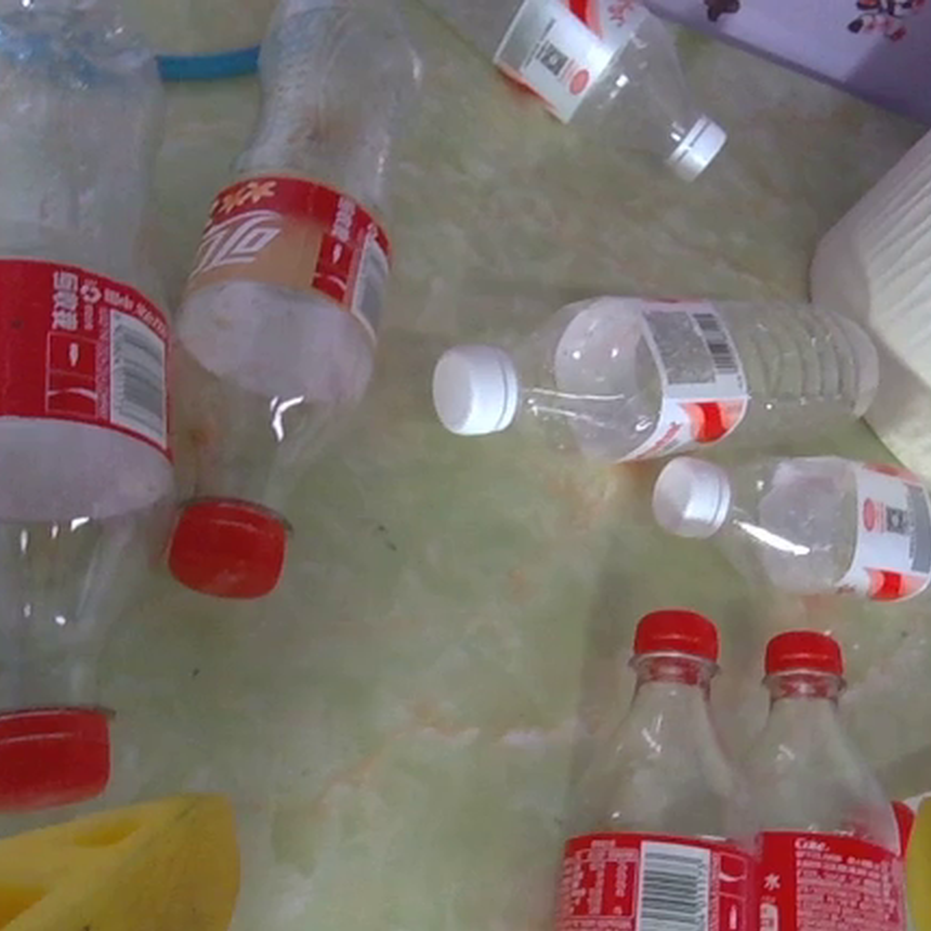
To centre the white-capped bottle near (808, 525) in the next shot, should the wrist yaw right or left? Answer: right
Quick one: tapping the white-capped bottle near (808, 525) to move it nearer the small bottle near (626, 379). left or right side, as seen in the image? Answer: right
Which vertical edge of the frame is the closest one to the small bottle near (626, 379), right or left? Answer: right
